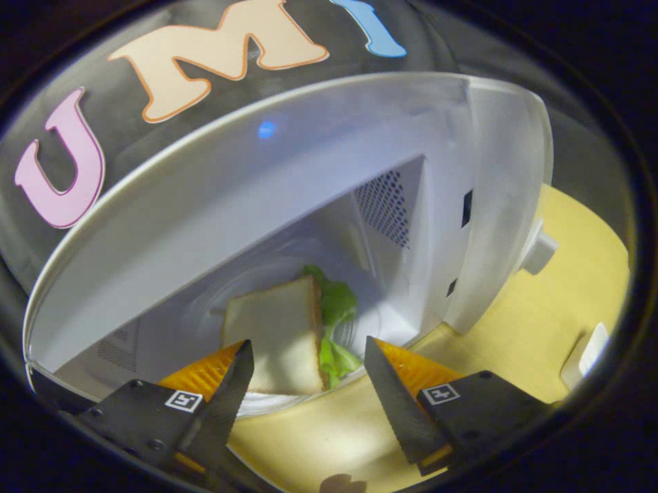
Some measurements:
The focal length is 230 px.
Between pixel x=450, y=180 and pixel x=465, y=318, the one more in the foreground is pixel x=450, y=180.
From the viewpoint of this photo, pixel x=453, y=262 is 13 centimetres away.
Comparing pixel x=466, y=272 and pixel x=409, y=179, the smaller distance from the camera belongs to pixel x=409, y=179.
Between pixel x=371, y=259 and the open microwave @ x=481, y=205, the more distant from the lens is pixel x=371, y=259.
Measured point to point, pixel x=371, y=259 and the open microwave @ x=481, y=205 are 11 centimetres apart.
